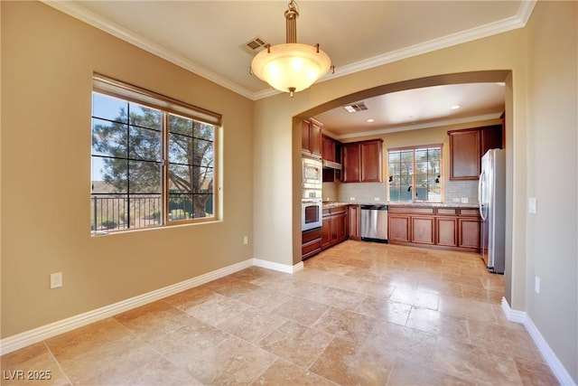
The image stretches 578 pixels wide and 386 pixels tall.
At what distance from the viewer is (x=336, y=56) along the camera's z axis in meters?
2.82

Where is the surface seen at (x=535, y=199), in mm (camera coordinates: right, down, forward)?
(2043, 52, 1998)

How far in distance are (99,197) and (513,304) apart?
4028 millimetres

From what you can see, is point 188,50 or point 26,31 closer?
point 26,31

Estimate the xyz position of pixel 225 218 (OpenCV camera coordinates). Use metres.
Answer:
(-0.92, 0.37, 3.49)

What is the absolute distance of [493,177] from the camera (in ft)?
11.6

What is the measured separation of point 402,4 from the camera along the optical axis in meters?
2.04

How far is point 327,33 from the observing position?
2.43 metres

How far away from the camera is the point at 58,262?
2023mm

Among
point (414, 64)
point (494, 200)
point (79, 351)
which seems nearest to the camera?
point (79, 351)

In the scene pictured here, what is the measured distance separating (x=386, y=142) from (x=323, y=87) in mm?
3335

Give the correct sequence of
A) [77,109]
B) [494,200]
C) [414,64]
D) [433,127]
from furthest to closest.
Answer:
[433,127]
[494,200]
[414,64]
[77,109]

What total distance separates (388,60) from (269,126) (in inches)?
72.6

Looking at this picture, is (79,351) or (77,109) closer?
(79,351)

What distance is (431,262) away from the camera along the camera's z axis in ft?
13.4

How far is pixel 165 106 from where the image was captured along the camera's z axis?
278 centimetres

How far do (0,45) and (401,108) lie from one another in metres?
5.01

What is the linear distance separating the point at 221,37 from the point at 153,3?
0.64 m

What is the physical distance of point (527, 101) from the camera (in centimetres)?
213

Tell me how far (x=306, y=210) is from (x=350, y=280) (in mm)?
1346

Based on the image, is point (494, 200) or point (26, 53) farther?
point (494, 200)

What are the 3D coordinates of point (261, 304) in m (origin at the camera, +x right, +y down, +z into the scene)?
(-0.29, 1.18, 2.56)

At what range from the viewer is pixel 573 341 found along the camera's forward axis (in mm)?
1397
